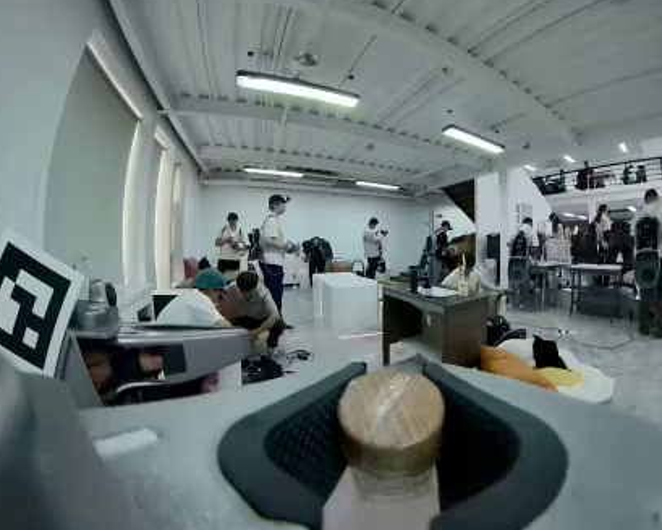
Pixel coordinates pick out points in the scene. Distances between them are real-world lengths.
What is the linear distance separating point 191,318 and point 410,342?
5.609 ft

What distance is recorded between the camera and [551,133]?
7.756 feet

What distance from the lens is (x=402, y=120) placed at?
116.57 inches

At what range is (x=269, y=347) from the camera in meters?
2.51

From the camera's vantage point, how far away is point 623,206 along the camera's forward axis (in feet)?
8.34

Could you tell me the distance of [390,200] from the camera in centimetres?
538.1

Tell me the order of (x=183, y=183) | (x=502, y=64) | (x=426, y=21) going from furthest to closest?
1. (x=183, y=183)
2. (x=502, y=64)
3. (x=426, y=21)

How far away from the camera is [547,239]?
10.529ft

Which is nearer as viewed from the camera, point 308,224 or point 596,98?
point 596,98

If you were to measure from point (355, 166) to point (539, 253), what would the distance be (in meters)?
4.02

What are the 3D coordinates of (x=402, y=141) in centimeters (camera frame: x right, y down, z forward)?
(103.6, -191.2, 337.4)

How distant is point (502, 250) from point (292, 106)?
423.1 centimetres

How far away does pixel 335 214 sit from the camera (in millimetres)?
5410

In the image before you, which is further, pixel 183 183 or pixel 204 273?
pixel 183 183

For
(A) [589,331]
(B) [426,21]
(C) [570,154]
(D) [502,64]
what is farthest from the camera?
(C) [570,154]

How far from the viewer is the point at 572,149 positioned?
7.564 feet

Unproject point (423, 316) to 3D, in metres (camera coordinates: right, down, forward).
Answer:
(0.861, 0.514, 2.208)

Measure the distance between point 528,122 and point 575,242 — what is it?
219.6cm

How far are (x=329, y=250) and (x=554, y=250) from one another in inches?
170.34

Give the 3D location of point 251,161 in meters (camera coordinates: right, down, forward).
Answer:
(-1.564, -1.908, 4.469)

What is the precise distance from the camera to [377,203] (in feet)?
17.66

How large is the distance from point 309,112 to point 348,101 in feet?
3.55
